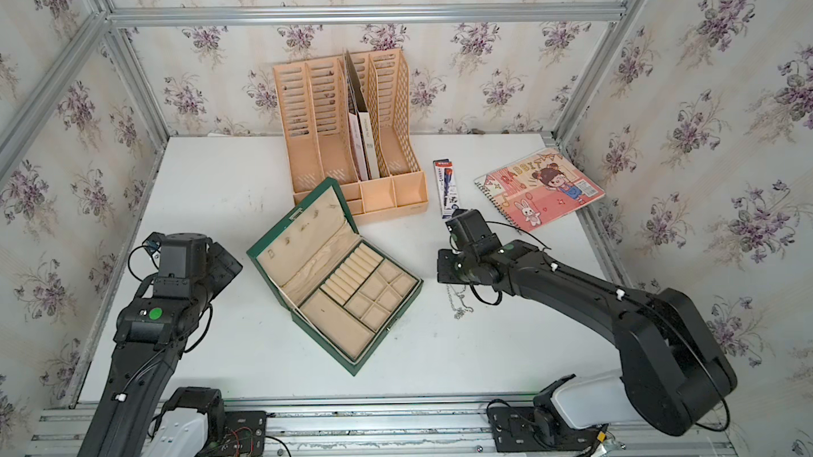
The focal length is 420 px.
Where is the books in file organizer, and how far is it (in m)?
(363, 135), 0.902 m
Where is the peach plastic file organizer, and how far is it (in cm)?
(313, 100), 113.1 cm
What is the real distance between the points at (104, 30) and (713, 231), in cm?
131.6
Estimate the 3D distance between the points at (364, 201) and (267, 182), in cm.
27.2
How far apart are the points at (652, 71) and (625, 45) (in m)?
0.11
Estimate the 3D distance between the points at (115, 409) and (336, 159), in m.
0.81
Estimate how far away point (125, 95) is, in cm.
108.4
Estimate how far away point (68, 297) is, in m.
0.85
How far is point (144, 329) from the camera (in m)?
0.50
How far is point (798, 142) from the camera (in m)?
0.65
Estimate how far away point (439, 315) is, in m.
0.89
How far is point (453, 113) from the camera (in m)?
1.22
